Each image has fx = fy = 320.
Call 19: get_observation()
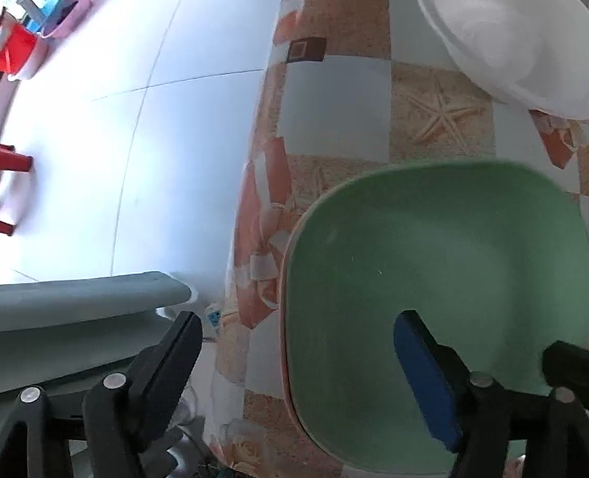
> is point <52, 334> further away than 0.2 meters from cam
yes
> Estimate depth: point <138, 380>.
0.069 meters or so.
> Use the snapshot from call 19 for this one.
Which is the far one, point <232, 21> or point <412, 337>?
Point <232, 21>.
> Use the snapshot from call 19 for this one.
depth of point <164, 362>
About 0.079 meters from the camera.
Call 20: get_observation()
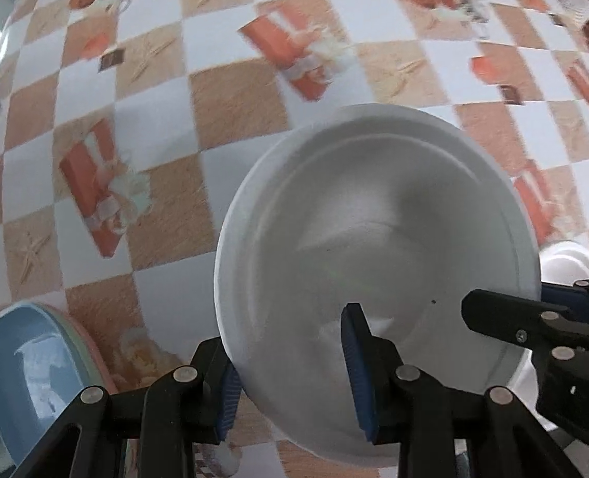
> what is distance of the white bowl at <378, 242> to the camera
Roughly 0.152 meters.
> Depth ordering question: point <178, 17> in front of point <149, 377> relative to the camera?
no
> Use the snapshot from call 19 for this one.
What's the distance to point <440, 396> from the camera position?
Roughly 0.070 meters.
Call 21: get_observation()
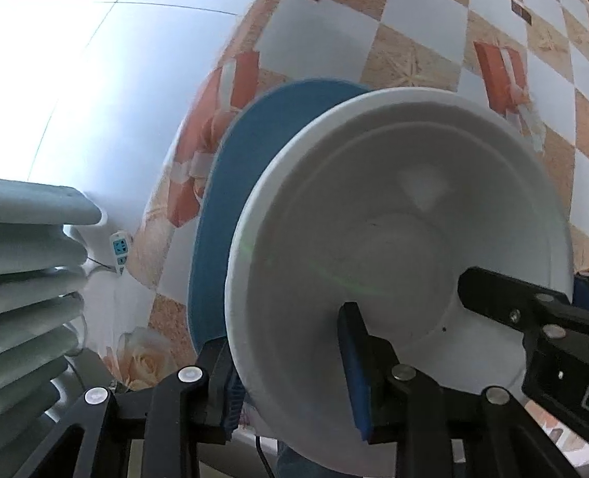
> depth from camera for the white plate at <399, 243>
Somewhere near 0.123 meters.
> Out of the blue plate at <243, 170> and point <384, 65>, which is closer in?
The blue plate at <243, 170>.
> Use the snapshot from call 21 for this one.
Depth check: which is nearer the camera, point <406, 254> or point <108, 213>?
Point <406, 254> is closer to the camera.
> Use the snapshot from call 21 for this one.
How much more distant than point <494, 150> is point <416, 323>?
0.033 meters more distance.
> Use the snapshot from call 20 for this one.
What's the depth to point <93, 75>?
Roughly 0.206 meters.
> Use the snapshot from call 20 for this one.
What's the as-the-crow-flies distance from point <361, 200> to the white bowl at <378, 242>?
Roughly 0.024 meters.
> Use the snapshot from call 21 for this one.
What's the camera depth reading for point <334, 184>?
Close to 0.100 meters.
